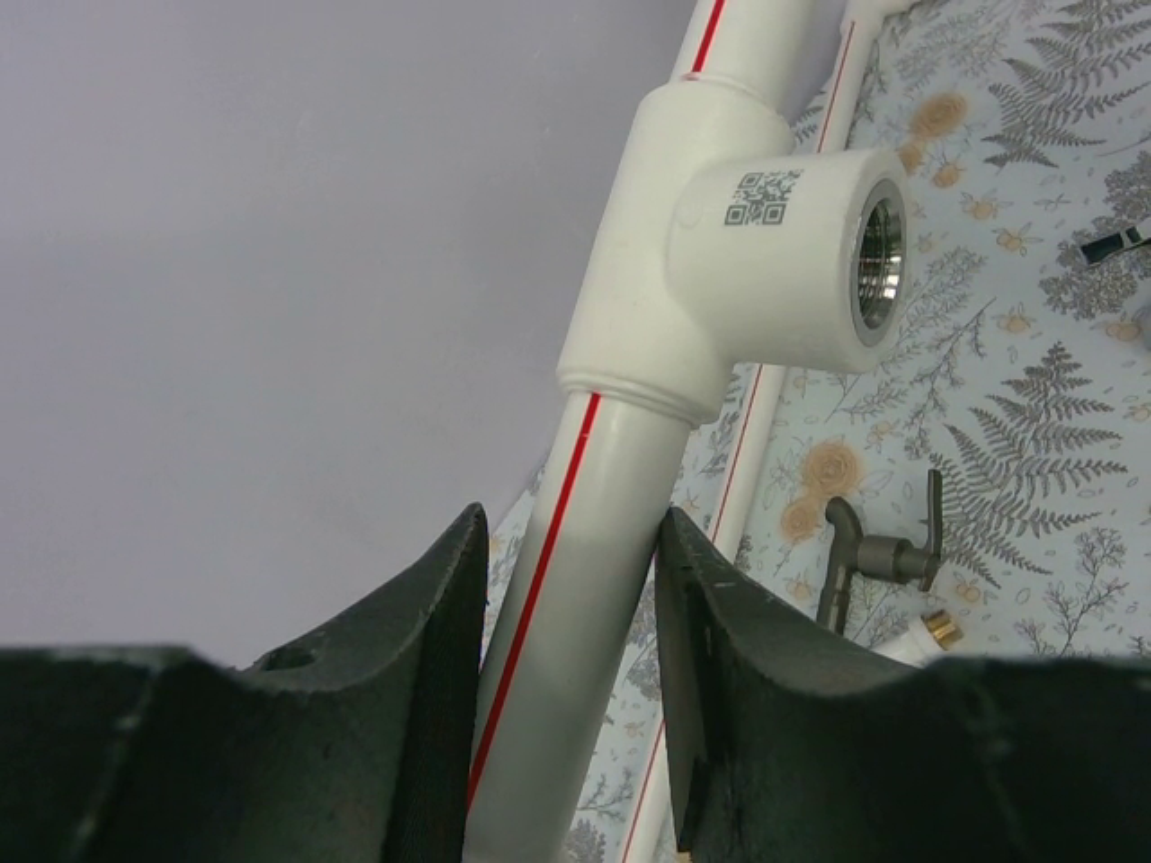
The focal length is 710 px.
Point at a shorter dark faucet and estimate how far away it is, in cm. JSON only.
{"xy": [889, 558], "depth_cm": 43.8}
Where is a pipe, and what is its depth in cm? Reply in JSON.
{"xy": [833, 124], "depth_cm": 58.2}
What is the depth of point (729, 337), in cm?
12.6
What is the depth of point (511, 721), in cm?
12.4
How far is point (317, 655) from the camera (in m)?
0.077
